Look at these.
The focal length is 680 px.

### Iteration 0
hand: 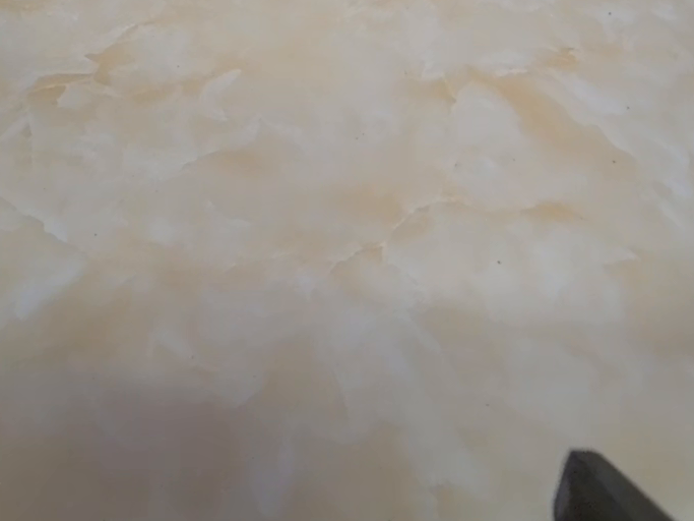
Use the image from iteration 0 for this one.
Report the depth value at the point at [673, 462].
That's 7.9 inches.

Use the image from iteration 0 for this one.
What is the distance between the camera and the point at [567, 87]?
10.6 inches, roughly.


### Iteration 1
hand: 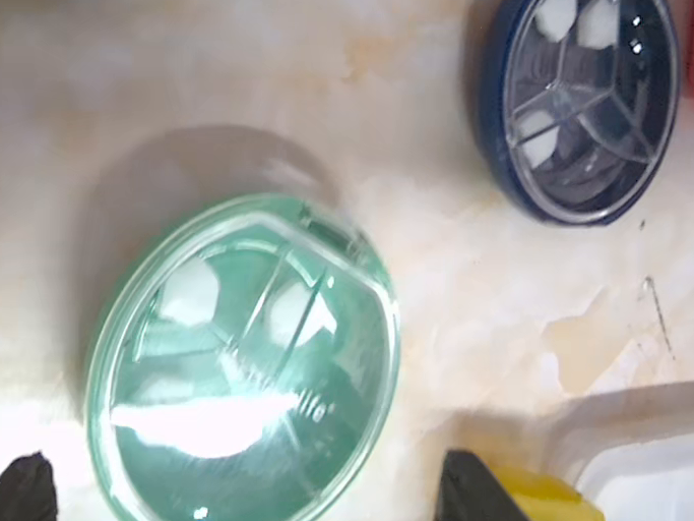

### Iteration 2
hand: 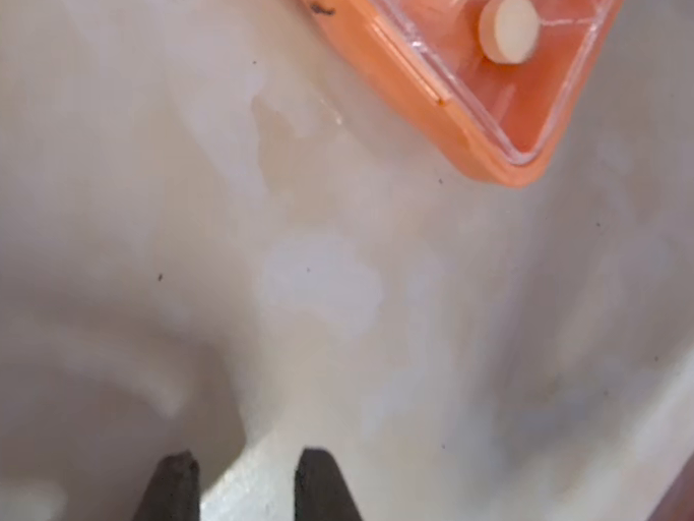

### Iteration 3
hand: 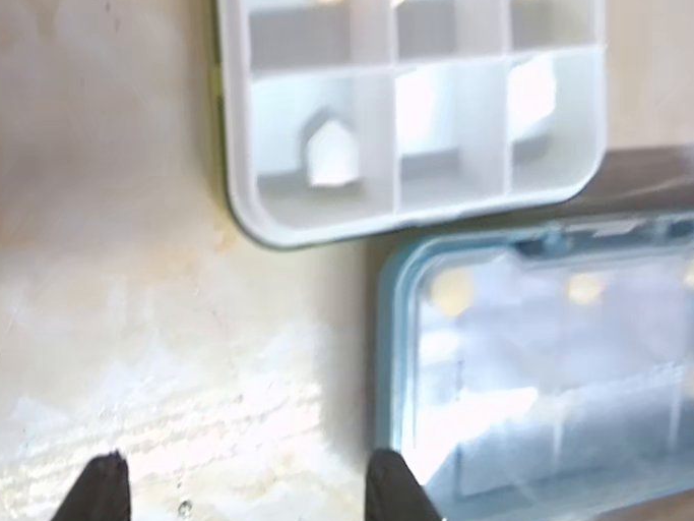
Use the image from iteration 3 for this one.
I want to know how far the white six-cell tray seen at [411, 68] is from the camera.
About 6.2 inches.

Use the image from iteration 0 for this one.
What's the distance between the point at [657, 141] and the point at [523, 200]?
Somewhere around 2.4 inches.

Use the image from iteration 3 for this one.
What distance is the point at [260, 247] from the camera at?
The point at [260, 247] sits about 6.2 inches away.

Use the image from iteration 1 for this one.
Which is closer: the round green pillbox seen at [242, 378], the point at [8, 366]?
The point at [8, 366], by the look of it.

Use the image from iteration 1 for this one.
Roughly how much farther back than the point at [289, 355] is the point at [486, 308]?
It's 2.0 inches deeper.

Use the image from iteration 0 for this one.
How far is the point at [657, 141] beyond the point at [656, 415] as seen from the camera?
Something like 2.1 inches.

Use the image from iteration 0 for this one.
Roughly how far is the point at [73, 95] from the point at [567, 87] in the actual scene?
Somewhere around 7.3 inches.

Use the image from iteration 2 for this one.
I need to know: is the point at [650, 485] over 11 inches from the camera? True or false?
false

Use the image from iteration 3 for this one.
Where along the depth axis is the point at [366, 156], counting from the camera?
6.3 inches, roughly.

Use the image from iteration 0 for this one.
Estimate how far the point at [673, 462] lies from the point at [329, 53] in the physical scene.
Somewhere around 6.3 inches.

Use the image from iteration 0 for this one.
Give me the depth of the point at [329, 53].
10.3 inches, roughly.

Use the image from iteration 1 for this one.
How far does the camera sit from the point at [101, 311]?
It's 5.6 inches away.

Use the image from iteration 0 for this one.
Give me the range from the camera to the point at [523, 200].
9.3 inches or so.

